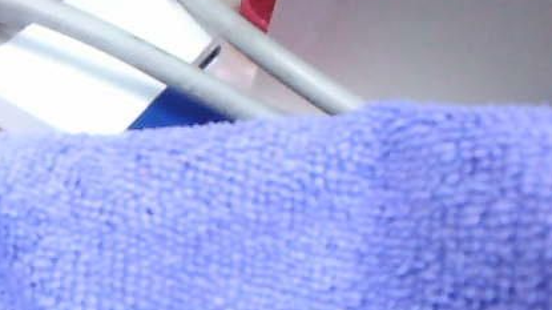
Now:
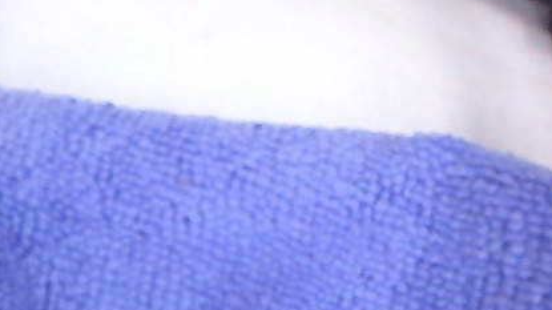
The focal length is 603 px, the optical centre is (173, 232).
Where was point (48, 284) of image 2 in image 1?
moved
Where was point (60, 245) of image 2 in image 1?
moved
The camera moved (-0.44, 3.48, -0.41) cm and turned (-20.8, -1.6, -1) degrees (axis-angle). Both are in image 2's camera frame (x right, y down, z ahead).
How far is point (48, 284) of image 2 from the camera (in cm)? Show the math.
In image 1: it moved, so can't triangulate
Depth by eye ≈ 10.7 cm
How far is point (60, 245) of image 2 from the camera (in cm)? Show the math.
In image 1: it moved, so can't triangulate
Depth by eye ≈ 10.8 cm
